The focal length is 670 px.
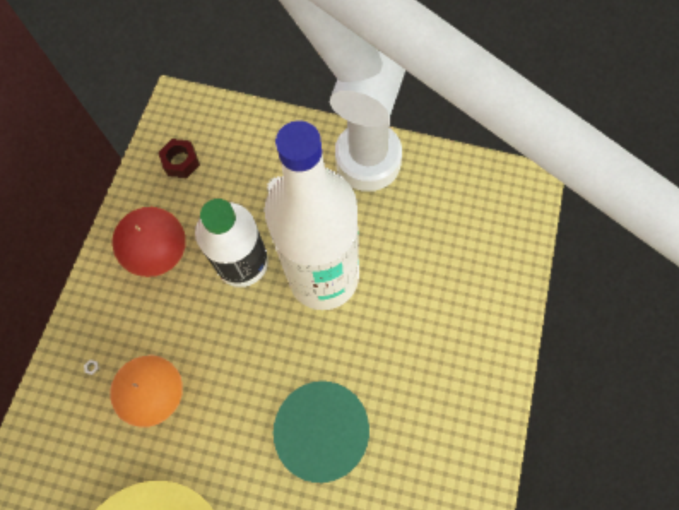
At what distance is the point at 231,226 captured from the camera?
2.003ft

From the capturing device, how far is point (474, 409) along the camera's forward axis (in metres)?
0.673

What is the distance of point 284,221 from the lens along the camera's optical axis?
1.703 ft

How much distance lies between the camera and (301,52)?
178.1cm

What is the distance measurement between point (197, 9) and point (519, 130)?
160.6cm

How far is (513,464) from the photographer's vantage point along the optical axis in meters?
0.655

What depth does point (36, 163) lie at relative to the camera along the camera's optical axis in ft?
3.019

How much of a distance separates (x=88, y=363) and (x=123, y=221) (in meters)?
0.147

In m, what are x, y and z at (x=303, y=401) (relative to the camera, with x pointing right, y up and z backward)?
(-0.035, -0.143, -0.678)

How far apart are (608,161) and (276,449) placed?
0.413 metres

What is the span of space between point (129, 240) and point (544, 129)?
1.392 ft

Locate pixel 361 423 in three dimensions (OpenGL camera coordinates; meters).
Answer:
(0.022, -0.163, -0.669)

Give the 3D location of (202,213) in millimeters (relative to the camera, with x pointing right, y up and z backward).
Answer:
(-123, 38, -605)

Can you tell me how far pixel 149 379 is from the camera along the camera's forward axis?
636 mm

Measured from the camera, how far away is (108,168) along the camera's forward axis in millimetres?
1118

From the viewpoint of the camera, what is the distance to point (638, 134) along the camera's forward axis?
1.666 m

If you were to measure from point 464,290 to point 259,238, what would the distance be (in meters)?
0.224
